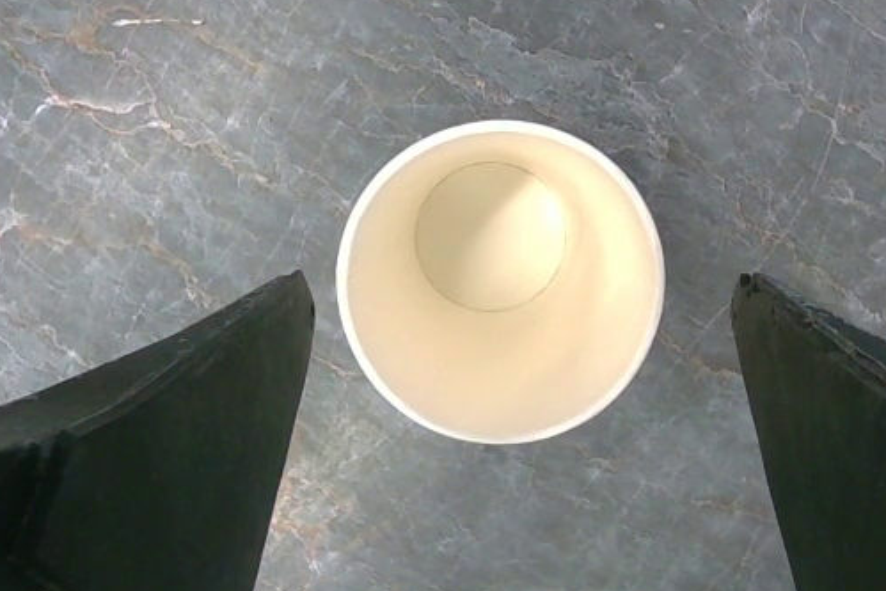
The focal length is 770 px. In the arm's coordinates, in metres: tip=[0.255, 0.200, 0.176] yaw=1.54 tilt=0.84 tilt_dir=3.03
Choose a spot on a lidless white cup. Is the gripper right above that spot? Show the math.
Lidless white cup: at (498, 274)
Going straight down, the gripper lands at: (489, 226)
Offset right in the picture ≈ 0.004 m
Offset up in the picture ≈ -0.020 m
Picture right, in the arm's axes = (cos(yaw), sin(yaw)) = (cos(1.54), sin(1.54)) = (0.031, 1.000)
Picture up, in the arm's axes = (-sin(yaw), cos(yaw)) = (-1.000, 0.031)
Move = offset right × picture right + offset up × picture up = 0.004 × (0.031, 1.000) + (-0.020) × (-1.000, 0.031) = (0.020, 0.003) m
Target = tip + move = (0.255, 0.200) + (0.020, 0.003) = (0.275, 0.203) m
Distance to move = √(0.020² + 0.003²) = 0.02022 m
Lined up (within 0.02 m)? 0.02022 ≥ 0.02, so no
